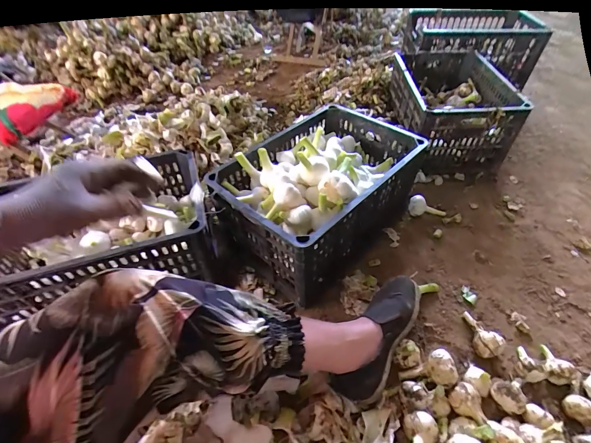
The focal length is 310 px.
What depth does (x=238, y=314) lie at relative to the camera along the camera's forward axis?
427mm

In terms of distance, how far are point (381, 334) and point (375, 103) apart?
0.837m

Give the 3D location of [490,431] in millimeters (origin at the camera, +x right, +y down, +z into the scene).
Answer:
(285, 308, 446)

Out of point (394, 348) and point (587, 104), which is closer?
point (394, 348)

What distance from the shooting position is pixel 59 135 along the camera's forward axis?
1.028 metres

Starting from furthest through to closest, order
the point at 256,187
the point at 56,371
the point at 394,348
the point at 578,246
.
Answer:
1. the point at 578,246
2. the point at 256,187
3. the point at 394,348
4. the point at 56,371

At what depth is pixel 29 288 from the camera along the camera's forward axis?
51.5 cm

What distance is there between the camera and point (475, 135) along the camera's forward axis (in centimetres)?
87.5

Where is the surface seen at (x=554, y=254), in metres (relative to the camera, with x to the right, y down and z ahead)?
(0.637, 0.080, 0.750)

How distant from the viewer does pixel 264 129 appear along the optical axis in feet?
3.576

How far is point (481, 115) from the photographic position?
838 millimetres

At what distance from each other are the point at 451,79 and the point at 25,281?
4.374 feet

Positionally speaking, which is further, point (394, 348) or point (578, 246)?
point (578, 246)

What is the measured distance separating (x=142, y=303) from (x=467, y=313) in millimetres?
625

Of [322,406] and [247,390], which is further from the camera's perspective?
[322,406]

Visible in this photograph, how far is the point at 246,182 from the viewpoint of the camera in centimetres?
70.7

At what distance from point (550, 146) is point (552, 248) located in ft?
1.619

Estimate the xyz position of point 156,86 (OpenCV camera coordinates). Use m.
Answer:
(-0.608, -0.590, 1.331)

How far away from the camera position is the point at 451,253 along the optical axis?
76.9 cm

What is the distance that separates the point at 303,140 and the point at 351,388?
49.6cm

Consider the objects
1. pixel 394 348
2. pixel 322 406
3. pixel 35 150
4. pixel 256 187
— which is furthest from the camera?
pixel 35 150

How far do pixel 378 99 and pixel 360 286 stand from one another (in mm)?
741

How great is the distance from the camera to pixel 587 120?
4.009ft
